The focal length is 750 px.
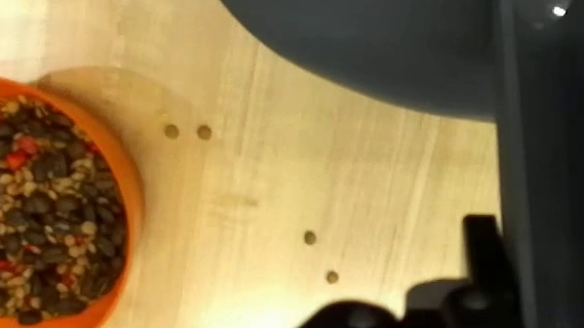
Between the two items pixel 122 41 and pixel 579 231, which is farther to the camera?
pixel 122 41

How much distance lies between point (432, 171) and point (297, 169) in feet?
0.205

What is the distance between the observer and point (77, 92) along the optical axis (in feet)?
1.191

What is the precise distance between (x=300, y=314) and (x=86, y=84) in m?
0.143

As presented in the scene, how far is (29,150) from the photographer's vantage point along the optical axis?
1.178 ft

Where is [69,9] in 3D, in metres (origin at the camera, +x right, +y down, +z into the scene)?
(-0.095, -0.068, 0.358)

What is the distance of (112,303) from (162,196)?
59 millimetres

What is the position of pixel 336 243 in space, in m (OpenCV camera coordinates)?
(0.021, 0.037, 0.355)

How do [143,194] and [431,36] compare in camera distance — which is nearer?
[431,36]

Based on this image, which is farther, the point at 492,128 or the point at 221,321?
the point at 221,321

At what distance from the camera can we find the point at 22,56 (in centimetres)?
36.4

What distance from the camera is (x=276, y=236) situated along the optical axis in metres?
0.360

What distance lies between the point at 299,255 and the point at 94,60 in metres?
0.126

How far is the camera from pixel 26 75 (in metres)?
0.365

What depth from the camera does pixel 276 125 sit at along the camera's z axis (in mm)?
352

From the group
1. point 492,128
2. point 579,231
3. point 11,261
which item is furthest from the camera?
point 11,261

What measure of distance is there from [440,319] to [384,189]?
224mm

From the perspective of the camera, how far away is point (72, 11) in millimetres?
357

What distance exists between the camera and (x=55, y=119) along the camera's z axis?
0.351 m

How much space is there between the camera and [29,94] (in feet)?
1.076

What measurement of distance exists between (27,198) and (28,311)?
0.170 feet

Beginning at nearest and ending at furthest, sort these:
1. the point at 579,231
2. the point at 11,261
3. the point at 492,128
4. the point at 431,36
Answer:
the point at 579,231 → the point at 431,36 → the point at 492,128 → the point at 11,261

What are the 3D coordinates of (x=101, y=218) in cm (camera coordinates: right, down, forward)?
(-8.1, 2.4, 35.0)
